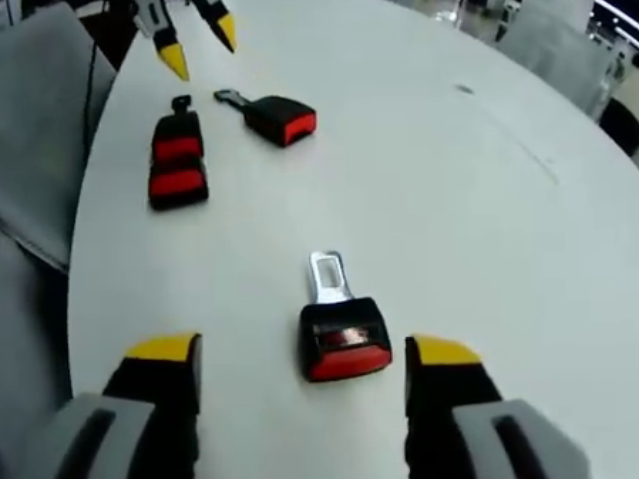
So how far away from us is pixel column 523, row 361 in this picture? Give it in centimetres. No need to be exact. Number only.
19

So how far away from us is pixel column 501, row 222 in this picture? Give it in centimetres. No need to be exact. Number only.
28

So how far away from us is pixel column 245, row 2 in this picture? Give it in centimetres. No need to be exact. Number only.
85

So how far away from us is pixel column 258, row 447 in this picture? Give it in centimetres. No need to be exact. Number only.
14

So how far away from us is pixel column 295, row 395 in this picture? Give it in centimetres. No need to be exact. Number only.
17

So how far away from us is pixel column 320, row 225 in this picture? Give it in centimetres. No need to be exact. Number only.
25

